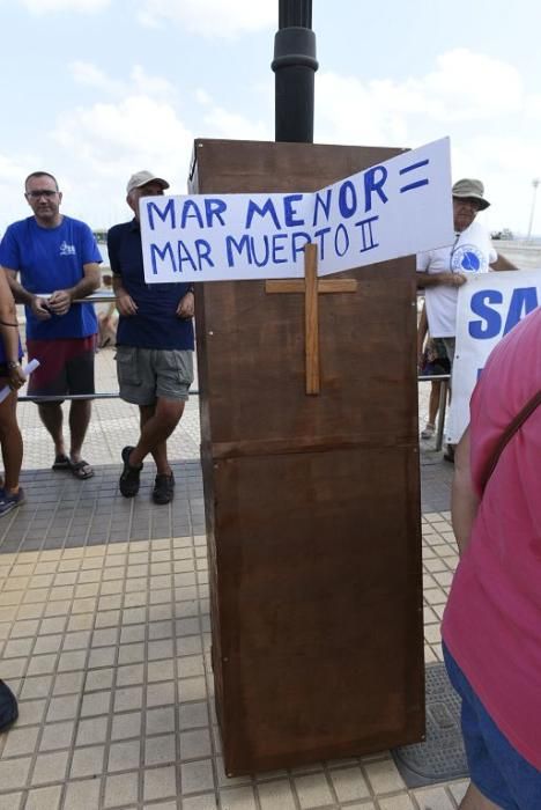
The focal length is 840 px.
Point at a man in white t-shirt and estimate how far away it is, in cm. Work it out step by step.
Position in the image: (457, 264)
Opposite edges: (445, 456), (475, 181)
Apparent size = sqrt((475 - 445)^2 + (456 - 181)^2) = 277 px
Real size: about 151.1 cm
Distance from the camera = focal length * real size / apparent size = 840 * 151.1 / 277 = 458.2 cm
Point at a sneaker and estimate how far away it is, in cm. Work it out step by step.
Position in the image: (130, 476)
Opposite edges: (128, 447), (130, 496)
Apparent size = sqrt((130 - 128)^2 + (496 - 447)^2) = 49 px
Real size: about 27.1 cm
Distance from the camera = focal length * real size / apparent size = 840 * 27.1 / 49 = 464.6 cm
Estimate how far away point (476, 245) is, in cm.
453.1
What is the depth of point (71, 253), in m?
4.523
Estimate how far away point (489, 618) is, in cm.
215.1
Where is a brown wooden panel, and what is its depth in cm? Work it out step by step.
Position in the image: (308, 493)
Opposite edges: (294, 146), (321, 757)
Apparent size = sqrt((321 - 294)^2 + (757 - 146)^2) = 612 px
Real size: about 193.2 cm
Distance from the camera = focal length * real size / apparent size = 840 * 193.2 / 612 = 265.2 cm
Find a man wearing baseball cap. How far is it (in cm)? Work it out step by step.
Position in the image: (149, 346)
Opposite edges: (138, 172), (158, 501)
Apparent size = sqrt((158 - 138)^2 + (501 - 172)^2) = 330 px
Real size: about 165.5 cm
Distance from the camera = focal length * real size / apparent size = 840 * 165.5 / 330 = 421.3 cm
